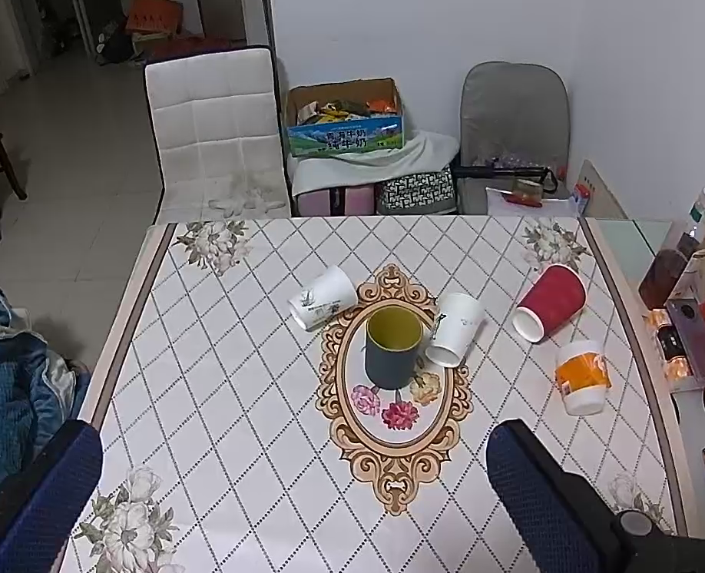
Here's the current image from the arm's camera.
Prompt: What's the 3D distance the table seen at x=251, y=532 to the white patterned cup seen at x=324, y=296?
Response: 13.7 inches

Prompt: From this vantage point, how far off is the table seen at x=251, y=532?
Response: 19.9 inches

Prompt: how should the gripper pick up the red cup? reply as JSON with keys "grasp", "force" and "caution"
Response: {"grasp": "close the jaws across the sides of the cup body", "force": "light", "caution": "it's lying on its side and may roll"}

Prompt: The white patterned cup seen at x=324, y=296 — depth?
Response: 27.2 inches

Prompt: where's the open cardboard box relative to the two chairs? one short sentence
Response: It's between the two chairs, behind the table.

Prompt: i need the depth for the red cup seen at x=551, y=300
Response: 26.7 inches

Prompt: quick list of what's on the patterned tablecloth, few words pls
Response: five cups: two white, one dark, one red, one orange-and-white

